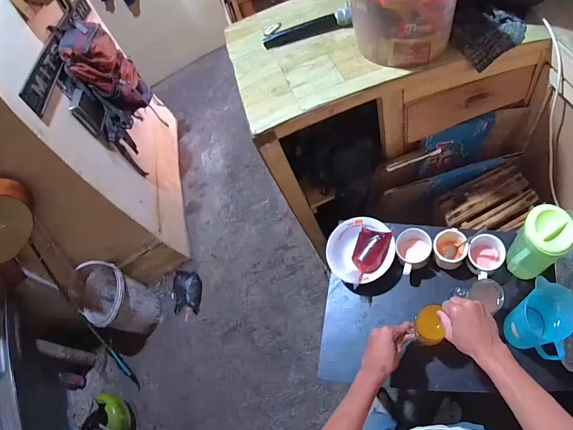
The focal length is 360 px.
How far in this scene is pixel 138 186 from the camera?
5.416 feet

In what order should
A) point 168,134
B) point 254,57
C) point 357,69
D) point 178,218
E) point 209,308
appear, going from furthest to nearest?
point 168,134
point 178,218
point 209,308
point 254,57
point 357,69

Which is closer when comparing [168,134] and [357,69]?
[357,69]

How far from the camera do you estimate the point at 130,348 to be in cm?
164.2

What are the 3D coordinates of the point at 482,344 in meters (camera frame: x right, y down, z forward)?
(0.294, 0.203, 0.461)

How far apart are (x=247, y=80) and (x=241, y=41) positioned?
206mm

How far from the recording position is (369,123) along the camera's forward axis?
819mm

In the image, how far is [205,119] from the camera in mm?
2311

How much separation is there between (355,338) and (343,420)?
1.062 ft

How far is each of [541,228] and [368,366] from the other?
41.9 cm

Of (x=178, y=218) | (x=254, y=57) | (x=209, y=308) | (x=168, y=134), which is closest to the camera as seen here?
(x=254, y=57)

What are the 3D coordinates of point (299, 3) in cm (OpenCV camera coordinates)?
(-0.9, -64.1, 95.1)

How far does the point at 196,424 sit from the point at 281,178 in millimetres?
1236

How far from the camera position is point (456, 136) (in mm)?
904

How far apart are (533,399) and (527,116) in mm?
880

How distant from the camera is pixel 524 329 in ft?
1.800

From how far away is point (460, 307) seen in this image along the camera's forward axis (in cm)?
49.5

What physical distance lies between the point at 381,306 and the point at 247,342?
976mm

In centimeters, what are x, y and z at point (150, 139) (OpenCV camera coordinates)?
(-81.1, -42.6, 192.0)

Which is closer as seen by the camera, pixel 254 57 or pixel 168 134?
pixel 254 57

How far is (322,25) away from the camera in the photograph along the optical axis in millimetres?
833

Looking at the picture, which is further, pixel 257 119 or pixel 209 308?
pixel 209 308

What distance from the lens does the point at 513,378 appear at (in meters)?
0.392
